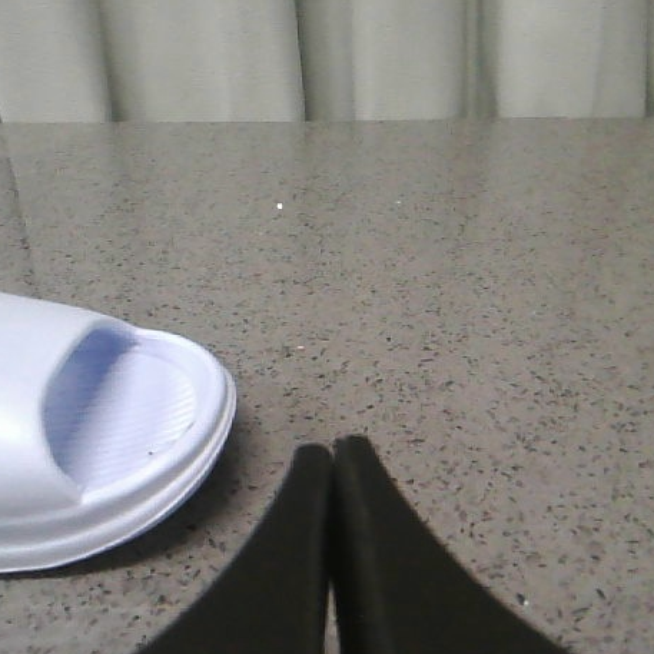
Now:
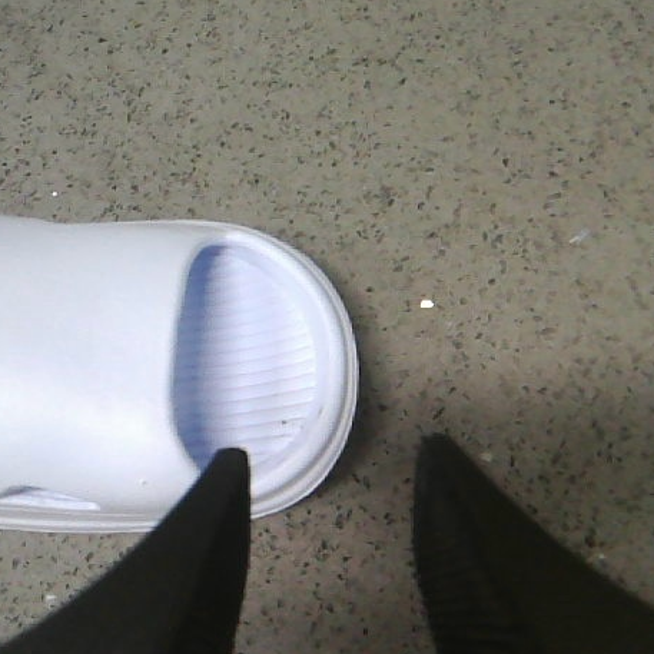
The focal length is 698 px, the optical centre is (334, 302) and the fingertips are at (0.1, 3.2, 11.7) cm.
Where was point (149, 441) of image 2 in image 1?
[10, 430]
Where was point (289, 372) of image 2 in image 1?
[167, 424]
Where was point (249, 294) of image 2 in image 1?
[148, 376]
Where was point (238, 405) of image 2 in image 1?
[112, 443]
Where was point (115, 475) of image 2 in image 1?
out of view
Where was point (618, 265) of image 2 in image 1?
[479, 403]
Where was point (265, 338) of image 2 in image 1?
[152, 403]
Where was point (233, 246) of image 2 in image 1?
[142, 342]
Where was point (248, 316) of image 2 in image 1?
[142, 389]
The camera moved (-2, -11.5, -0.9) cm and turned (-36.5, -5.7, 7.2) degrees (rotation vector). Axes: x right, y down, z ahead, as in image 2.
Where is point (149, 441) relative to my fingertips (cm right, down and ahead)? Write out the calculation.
In image 1: (10, 430)
Lens distortion: small
With the camera's turn undone = (10, 430) rotated by (36.5, 5.7, -7.2) degrees = (62, 5)
Shift in y = 5 - 441 = -436 px
Pixels from centre = 5 - 302 = -297 px
Depth = (focal length · move down - pixels from centre · move ahead) / shift = (698 · (-11.5) - (-297) · (-0.9)) / (-436) = (-8027 - 267.3) / (-436) = -8294.3 / (-436) = 19.0 cm
Right of the camera = (x - centre x) · depth / focal length = (149 - 334) · 19.0 / 698 = -5.0 cm
Down from the camera = (y - centre y) · depth / focal length = (441 - 302) · 19.0 / 698 = 3.8 cm
From the fingertips = (right, down, depth) - fingertips = (-5.0, 3.8, 19.0) - (0.1, 3.2, 11.7) = (-5.1, 0.6, 7.3) cm
If I closed now, would that point be between the fingertips? no
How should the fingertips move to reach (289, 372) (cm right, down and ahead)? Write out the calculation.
In image 1: (167, 424)
Lens distortion: small
With the camera's turn undone = (167, 424) rotated by (36.5, 5.7, -7.2) degrees = (217, -26)
Shift in y = -26 - 372 = -398 px
Pixels from centre = -26 - 302 = -328 px
Depth = (focal length · move down - pixels from centre · move ahead) / shift = (698 · (-11.5) - (-328) · (-0.9)) / (-398) = (-8027 - 295.2) / (-398) = -8322.2 / (-398) = 20.9 cm
Right of the camera = (x - centre x) · depth / focal length = (289 - 334) · 20.9 / 698 = -1.3 cm
Down from the camera = (y - centre y) · depth / focal length = (372 - 302) · 20.9 / 698 = 2.1 cm
From the fingertips = (right, down, depth) - fingertips = (-1.3, 2.1, 20.9) - (0.1, 3.2, 11.7) = (-1.4, -1.1, 9.2) cm
If I closed now, would that point be between the fingertips? no
